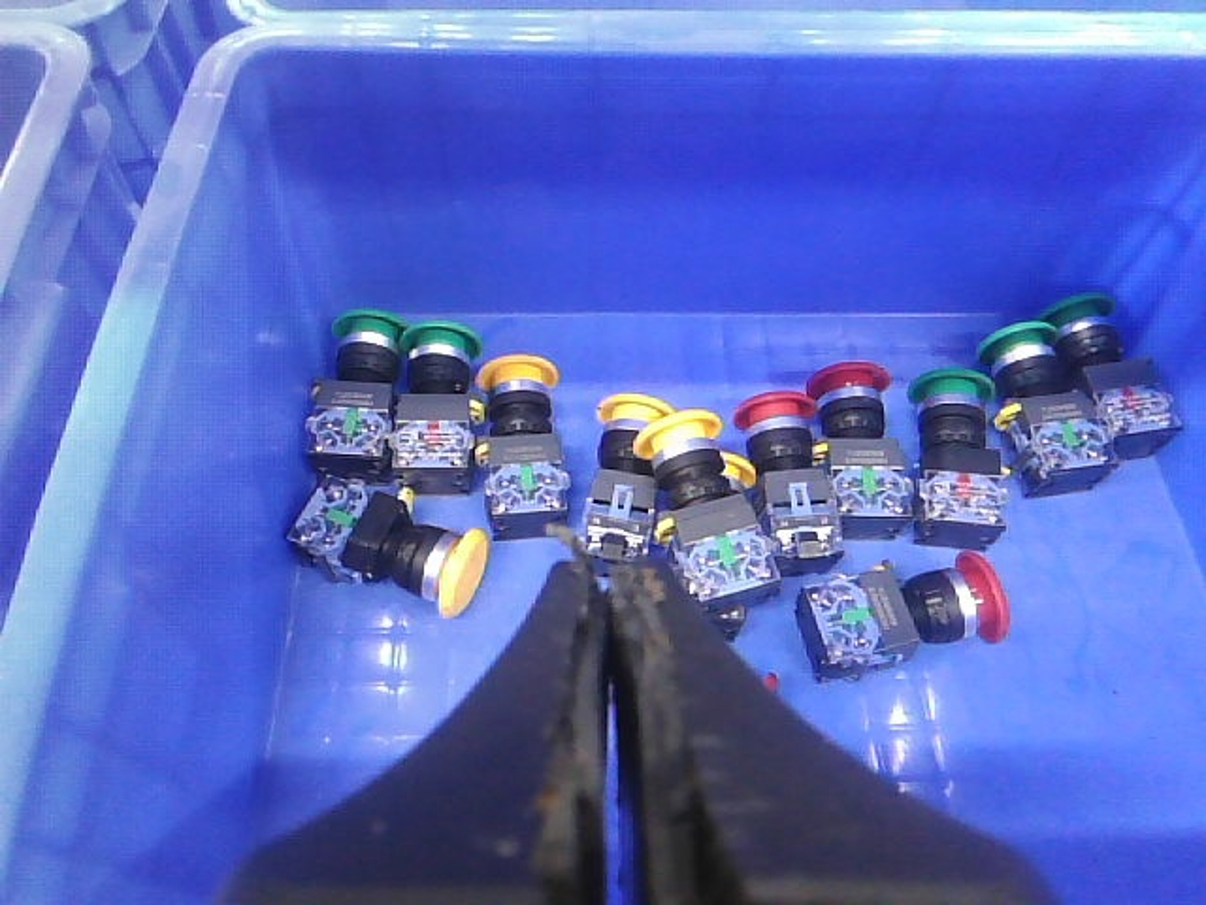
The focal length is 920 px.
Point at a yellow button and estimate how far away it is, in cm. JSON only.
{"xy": [466, 560], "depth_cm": 37.3}
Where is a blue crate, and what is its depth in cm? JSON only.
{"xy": [701, 212], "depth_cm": 41.9}
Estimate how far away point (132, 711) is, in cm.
25.8
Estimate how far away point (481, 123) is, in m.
0.374
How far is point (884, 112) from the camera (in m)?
0.376
